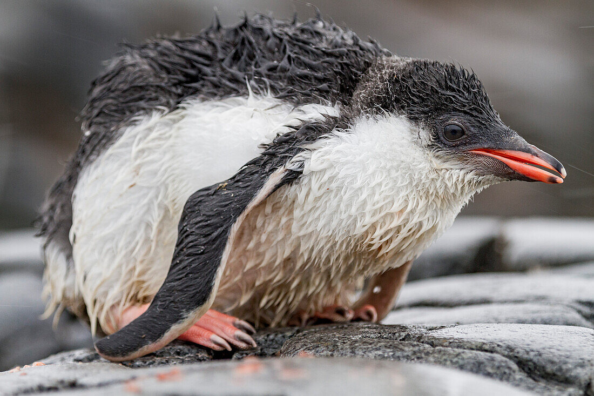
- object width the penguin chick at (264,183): 19.5 centimetres
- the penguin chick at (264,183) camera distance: 53.2 centimetres
